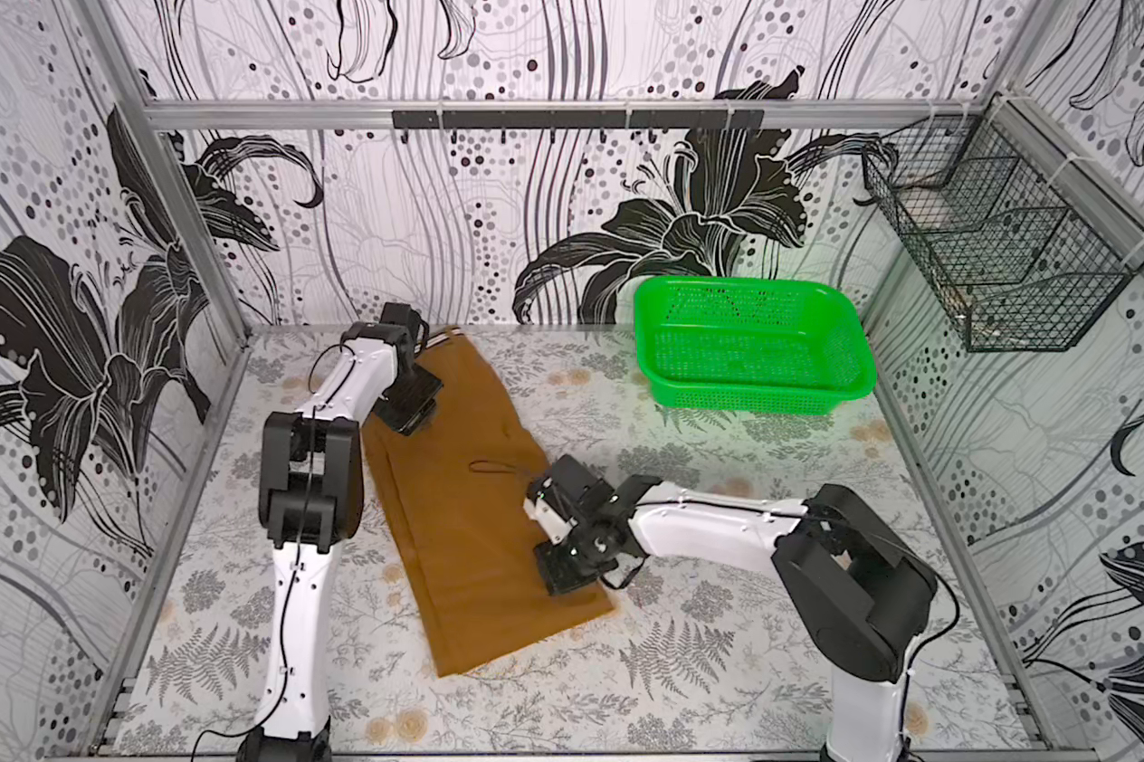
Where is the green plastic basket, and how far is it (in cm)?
(709, 345), 121.1 cm
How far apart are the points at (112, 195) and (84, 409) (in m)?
0.291
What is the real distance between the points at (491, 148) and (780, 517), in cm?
70.9
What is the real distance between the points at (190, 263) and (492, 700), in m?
0.842
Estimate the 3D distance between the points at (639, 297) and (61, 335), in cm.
86.0
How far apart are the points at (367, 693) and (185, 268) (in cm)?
73.8
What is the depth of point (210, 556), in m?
0.957
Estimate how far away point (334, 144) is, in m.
0.992
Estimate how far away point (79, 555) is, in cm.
84.9
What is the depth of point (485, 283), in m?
1.201
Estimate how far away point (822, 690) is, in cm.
82.9
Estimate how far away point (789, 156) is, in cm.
102.1
